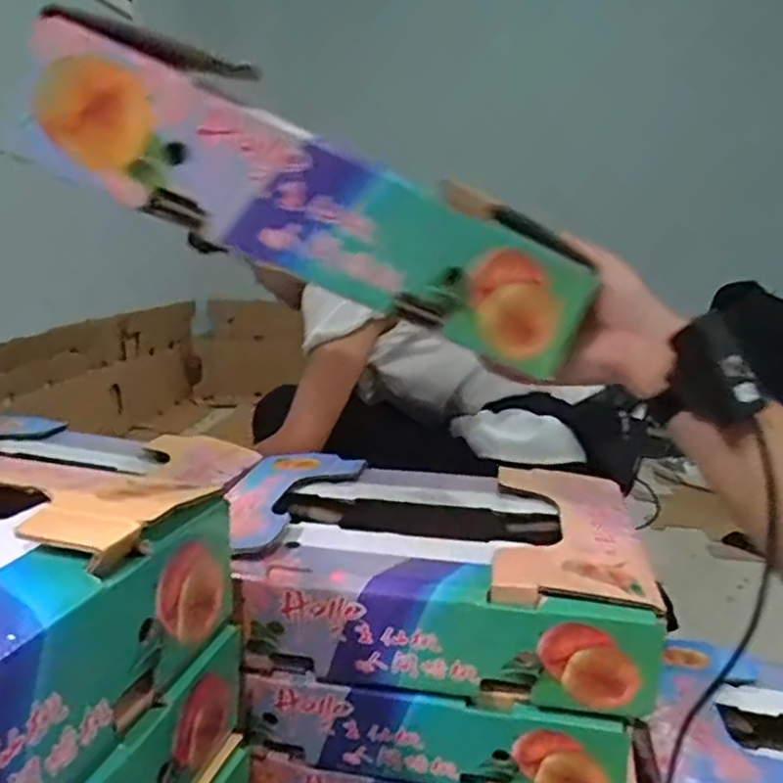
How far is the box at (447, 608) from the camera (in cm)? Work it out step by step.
Opposite edges: (238, 588), (662, 667)
Real span: about 41.3 cm
Span in pixels = sqrt((662 - 238)^2 + (667 - 588)^2) = 431 px
Focal length: about 690 px
Depth = focal length * real span / span in pixels = 690 * 41.3 / 431 = 66.1 cm
